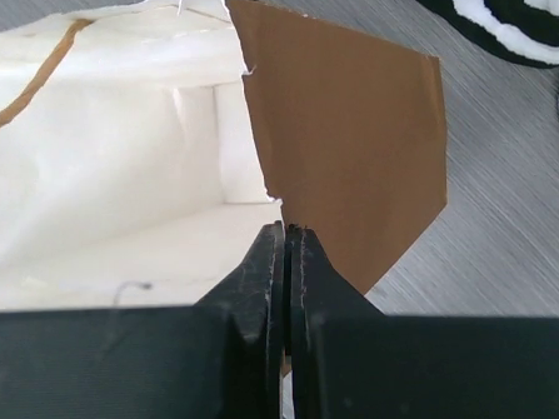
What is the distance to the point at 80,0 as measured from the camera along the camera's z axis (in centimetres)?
46.3

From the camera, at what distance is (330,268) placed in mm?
107

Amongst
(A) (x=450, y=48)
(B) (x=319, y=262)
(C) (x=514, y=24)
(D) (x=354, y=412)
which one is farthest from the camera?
(A) (x=450, y=48)

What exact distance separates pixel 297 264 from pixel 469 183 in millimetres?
370

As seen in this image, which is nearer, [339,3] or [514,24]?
[514,24]

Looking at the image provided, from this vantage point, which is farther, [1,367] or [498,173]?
[498,173]

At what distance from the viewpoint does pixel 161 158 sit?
0.33 metres

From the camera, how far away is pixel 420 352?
0.110ft

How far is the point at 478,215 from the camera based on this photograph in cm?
44.0

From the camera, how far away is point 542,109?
419 mm

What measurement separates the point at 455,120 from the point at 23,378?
44.4 centimetres

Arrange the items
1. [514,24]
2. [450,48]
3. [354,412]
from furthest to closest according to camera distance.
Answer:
[450,48], [514,24], [354,412]

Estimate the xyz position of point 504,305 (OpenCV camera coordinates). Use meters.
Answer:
(0.208, 0.089, 0.447)

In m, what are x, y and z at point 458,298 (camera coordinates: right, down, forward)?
(0.166, 0.082, 0.452)

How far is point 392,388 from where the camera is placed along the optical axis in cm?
3.2

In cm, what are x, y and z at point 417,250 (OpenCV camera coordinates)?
(12.7, 3.8, 45.1)

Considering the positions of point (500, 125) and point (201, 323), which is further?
point (500, 125)

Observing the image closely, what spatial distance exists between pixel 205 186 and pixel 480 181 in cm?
25.0

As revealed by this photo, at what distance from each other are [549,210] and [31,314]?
0.47m

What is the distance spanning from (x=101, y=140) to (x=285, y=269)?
246 mm

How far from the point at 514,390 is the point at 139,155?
318 millimetres

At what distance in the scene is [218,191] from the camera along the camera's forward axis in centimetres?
35.2

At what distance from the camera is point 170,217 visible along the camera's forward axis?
1.139 feet
